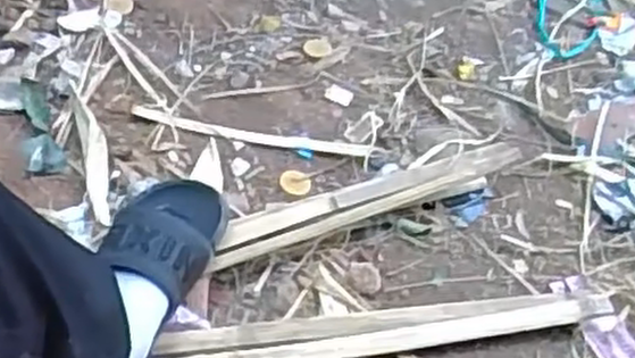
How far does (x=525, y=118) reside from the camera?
3.710 ft

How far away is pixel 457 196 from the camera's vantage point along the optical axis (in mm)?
1040

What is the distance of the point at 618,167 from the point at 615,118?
0.271 feet

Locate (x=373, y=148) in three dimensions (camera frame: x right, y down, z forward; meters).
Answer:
(0.068, -0.038, 1.062)

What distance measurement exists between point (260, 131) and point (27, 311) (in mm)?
541

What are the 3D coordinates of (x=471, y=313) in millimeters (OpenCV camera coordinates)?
(163, 141, 932)

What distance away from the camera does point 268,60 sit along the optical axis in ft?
3.736

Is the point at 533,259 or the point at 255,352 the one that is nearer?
the point at 255,352

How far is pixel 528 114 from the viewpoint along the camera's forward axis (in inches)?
44.66

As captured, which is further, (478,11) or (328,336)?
(478,11)

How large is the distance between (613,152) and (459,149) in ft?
0.665

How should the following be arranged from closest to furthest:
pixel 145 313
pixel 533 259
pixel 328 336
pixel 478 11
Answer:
pixel 145 313 → pixel 328 336 → pixel 533 259 → pixel 478 11

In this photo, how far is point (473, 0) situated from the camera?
1.239 meters

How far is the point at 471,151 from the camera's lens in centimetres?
105.0

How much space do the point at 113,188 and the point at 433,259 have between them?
37.9 centimetres

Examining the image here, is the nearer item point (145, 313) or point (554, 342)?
point (145, 313)

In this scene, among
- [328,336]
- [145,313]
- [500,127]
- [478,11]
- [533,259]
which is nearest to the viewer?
[145,313]

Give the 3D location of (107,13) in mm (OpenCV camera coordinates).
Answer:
(-289, -228, 1151)

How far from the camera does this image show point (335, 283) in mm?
953

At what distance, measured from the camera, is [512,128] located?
111.6cm

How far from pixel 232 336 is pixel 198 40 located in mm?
442

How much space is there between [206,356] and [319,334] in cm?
12.0

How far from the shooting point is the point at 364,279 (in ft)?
3.160
